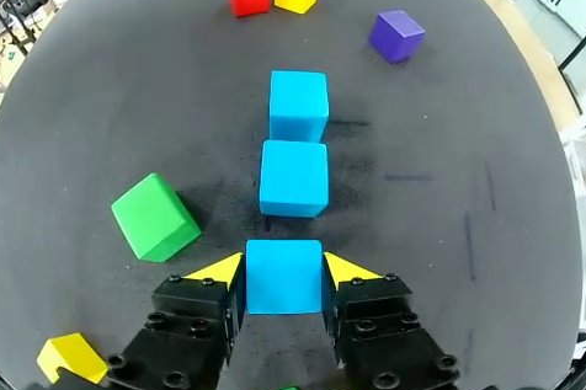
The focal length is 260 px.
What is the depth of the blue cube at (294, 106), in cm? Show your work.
Actual span ~ 2.9 cm
Opposite edges: (270, 106), (328, 106)
Apparent span = 328 - 270 = 58 px
Depth = focal length * actual span / apparent span = 260 * 2.9 / 58 = 13.0 cm
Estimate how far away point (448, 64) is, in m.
0.197
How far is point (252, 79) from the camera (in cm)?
17.0
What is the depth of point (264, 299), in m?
0.086
